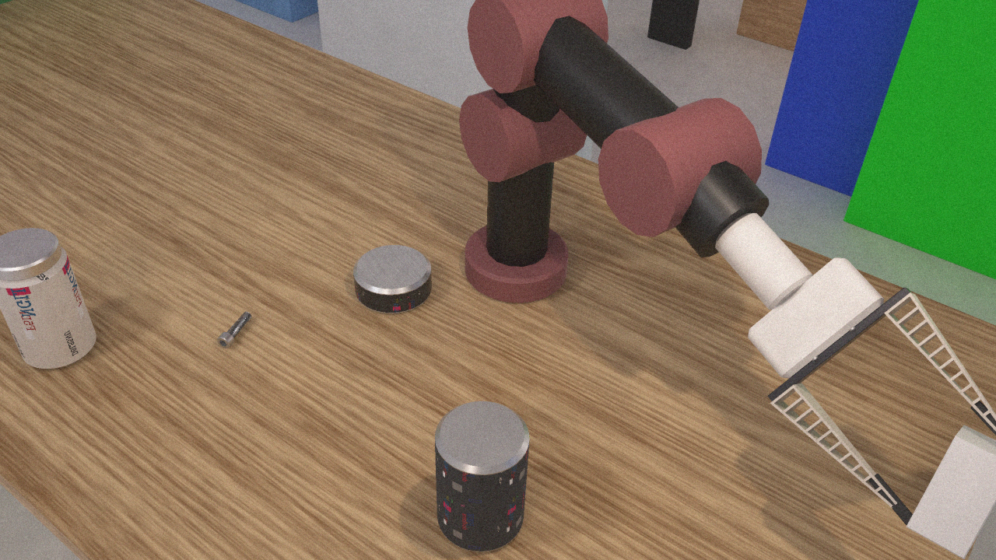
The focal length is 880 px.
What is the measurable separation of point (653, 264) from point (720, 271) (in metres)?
0.08

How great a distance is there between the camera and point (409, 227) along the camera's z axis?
42.23 inches

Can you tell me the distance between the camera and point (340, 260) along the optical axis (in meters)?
1.02

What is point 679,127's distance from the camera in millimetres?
677

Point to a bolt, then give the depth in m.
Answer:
(233,330), 0.908 m

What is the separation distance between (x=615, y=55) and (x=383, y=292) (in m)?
0.35

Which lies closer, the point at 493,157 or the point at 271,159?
the point at 493,157

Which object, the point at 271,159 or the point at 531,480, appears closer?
the point at 531,480

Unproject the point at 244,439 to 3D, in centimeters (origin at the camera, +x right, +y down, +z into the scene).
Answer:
(-23.5, 14.8, 81.2)

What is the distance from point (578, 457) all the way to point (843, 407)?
27.5 cm

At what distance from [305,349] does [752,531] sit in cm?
46.7

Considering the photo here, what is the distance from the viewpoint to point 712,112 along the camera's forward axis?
27.44 inches

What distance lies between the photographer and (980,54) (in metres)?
1.96

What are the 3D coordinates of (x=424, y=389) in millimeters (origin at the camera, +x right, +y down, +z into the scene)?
(-73, 108, 867)

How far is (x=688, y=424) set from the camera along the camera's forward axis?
0.84 meters

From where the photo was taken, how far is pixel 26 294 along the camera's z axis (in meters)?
0.81

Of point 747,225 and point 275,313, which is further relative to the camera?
point 275,313

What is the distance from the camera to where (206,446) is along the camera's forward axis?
0.81 m
